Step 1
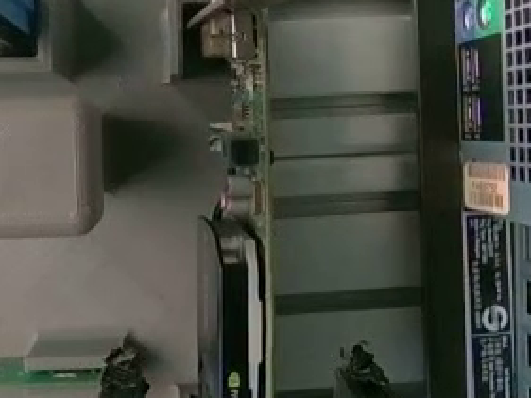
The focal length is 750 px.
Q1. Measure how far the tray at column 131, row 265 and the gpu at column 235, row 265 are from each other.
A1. 0.086 metres

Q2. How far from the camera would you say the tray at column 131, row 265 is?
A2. 0.294 metres

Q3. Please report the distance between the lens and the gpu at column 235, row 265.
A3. 0.221 metres

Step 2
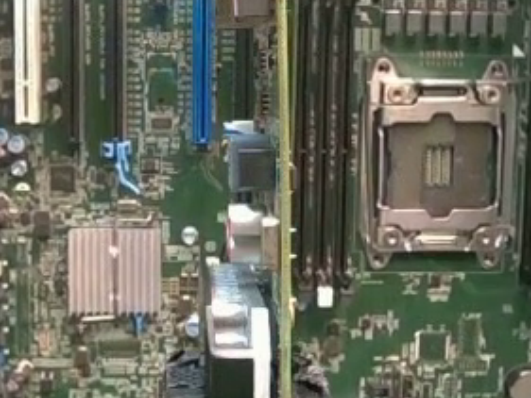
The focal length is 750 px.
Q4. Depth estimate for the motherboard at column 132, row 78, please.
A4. 0.350 metres

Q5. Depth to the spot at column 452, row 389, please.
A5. 0.391 metres

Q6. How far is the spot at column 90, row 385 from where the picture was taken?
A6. 0.370 metres

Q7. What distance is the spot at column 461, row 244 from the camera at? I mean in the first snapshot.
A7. 0.295 metres

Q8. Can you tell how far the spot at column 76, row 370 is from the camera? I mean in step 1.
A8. 0.273 metres

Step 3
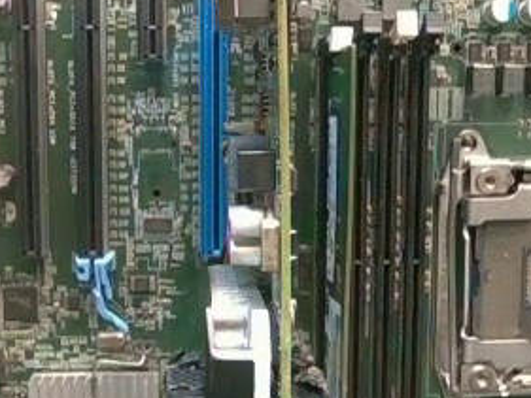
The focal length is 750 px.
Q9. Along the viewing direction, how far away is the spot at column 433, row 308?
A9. 0.267 metres

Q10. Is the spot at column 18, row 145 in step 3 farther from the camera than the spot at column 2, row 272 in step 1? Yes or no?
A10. no

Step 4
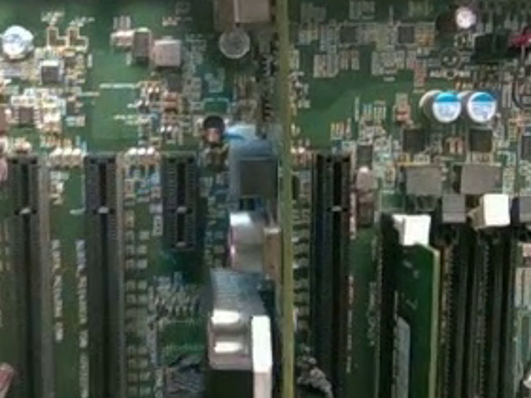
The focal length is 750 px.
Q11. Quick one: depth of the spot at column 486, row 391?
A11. 0.219 metres

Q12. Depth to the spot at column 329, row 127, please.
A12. 0.206 metres

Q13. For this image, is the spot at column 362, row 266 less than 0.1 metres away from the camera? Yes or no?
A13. no

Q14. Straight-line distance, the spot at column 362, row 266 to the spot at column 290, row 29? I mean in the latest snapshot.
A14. 0.069 metres

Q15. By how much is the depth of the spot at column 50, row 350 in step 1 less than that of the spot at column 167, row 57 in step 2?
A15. 0.073 metres

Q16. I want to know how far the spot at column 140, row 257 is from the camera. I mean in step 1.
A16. 0.294 metres

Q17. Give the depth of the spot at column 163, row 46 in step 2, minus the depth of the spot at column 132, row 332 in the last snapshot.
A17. 0.142 metres

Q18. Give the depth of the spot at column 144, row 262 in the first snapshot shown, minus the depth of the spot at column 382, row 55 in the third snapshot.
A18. 0.046 metres

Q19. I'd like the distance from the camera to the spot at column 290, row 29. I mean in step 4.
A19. 0.201 metres

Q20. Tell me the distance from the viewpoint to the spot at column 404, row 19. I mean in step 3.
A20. 0.236 metres

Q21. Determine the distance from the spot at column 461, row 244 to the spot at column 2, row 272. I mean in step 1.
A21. 0.179 metres

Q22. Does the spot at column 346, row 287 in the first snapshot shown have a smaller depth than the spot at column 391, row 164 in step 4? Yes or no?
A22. no

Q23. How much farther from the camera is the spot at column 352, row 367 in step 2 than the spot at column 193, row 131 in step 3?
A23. 0.132 metres

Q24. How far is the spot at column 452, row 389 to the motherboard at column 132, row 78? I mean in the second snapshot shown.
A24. 0.224 metres

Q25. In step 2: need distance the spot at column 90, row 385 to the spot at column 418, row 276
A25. 0.173 metres

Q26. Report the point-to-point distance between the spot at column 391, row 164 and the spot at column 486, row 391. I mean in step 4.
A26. 0.071 metres

